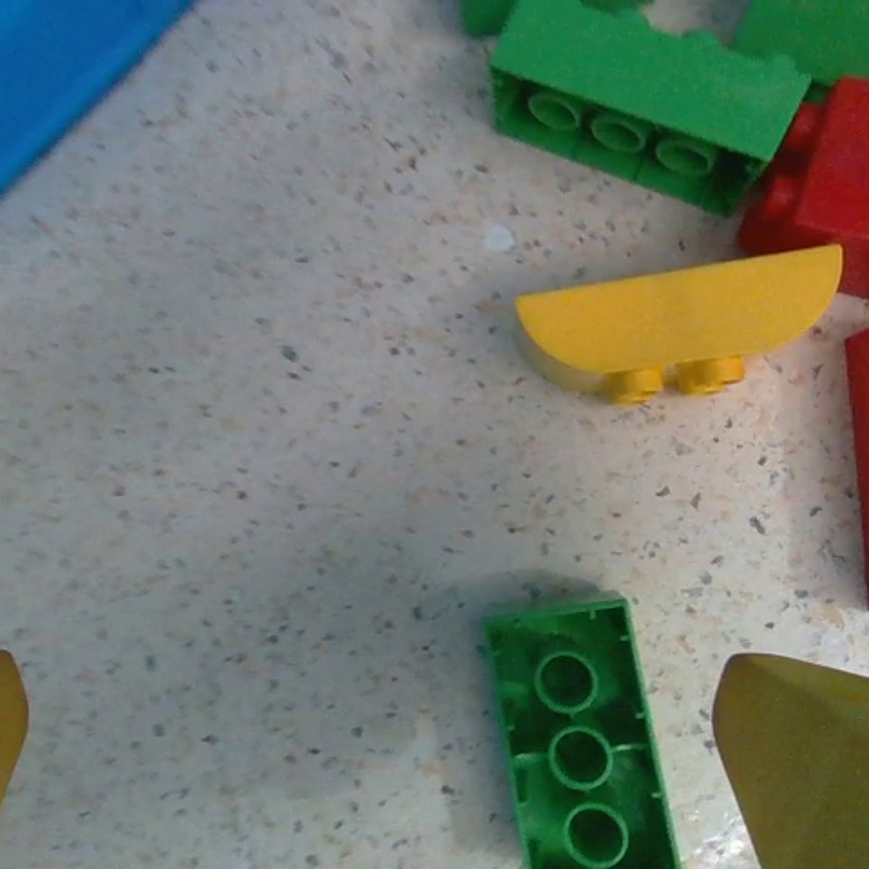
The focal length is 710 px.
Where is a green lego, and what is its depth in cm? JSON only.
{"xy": [565, 670], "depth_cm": 15.7}
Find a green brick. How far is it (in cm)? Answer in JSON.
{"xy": [835, 37], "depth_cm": 15.2}
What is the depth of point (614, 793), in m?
0.156
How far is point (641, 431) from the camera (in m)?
0.172
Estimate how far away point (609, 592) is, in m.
0.170
